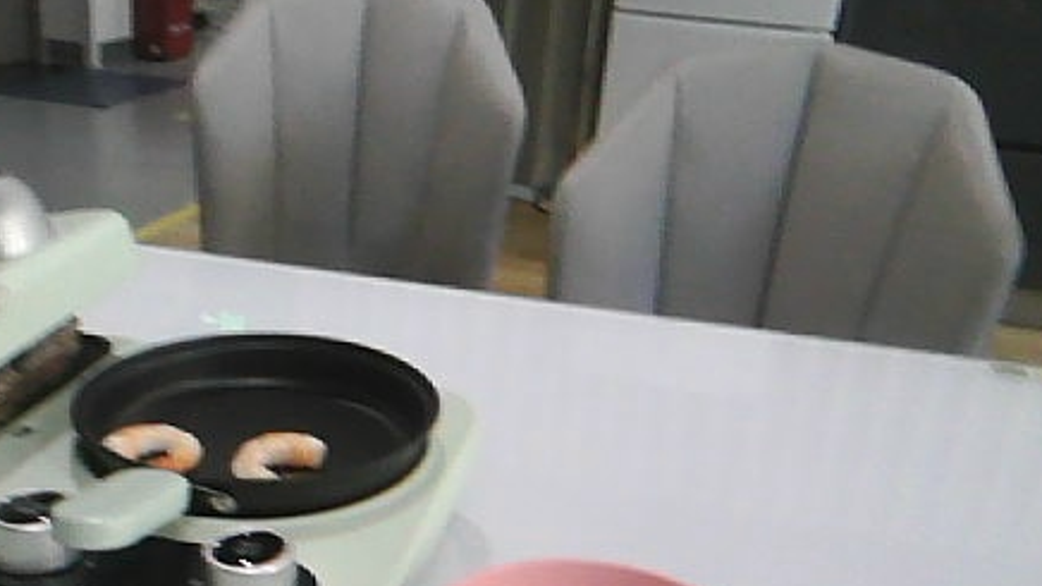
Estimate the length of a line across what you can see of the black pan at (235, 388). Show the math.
True size ≈ 15.5 cm
Edges: (75, 425), (431, 425)
Size in pixels = 431 − 75 = 356 px
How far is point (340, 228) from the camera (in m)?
1.867
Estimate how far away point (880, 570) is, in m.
0.587
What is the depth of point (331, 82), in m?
1.796
